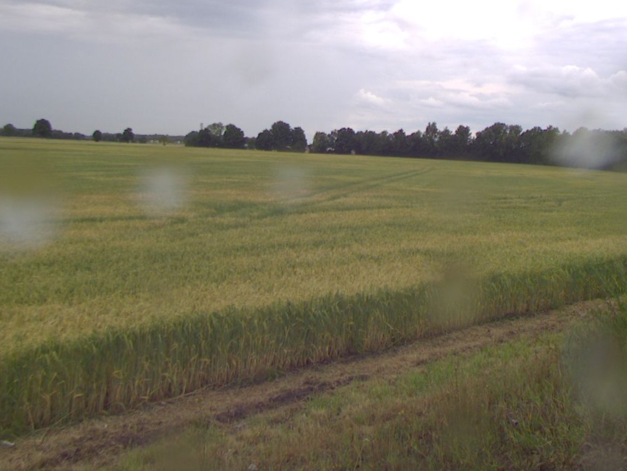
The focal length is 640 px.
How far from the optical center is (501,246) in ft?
47.5

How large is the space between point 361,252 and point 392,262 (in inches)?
57.3

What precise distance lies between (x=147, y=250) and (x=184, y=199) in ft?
44.8

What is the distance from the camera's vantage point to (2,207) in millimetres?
20296

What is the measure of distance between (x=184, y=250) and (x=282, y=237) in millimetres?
3591

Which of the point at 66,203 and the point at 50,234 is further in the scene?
the point at 66,203

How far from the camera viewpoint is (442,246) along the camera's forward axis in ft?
46.8

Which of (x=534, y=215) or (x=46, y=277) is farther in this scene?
(x=534, y=215)

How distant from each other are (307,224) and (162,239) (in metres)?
5.22

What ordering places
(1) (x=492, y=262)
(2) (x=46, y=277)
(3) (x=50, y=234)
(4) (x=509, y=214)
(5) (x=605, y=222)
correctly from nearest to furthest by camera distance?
1. (2) (x=46, y=277)
2. (1) (x=492, y=262)
3. (3) (x=50, y=234)
4. (5) (x=605, y=222)
5. (4) (x=509, y=214)

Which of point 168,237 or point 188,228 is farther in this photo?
point 188,228

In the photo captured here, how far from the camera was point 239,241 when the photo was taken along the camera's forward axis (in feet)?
46.2

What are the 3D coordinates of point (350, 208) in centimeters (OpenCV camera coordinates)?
(144, -101, 2491)

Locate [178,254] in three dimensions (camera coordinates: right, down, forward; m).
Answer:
(-2.50, 0.33, 12.06)

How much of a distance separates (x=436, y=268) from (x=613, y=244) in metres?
5.86

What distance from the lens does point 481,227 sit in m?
19.2

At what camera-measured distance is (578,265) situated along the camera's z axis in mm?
11552

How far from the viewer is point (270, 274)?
33.5ft

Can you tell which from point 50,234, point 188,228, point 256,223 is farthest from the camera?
point 256,223

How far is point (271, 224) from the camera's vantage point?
64.1ft

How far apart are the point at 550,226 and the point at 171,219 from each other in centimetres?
1165

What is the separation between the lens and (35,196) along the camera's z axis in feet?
82.4

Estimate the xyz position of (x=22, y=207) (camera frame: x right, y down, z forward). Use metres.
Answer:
(-9.16, -0.85, 20.39)
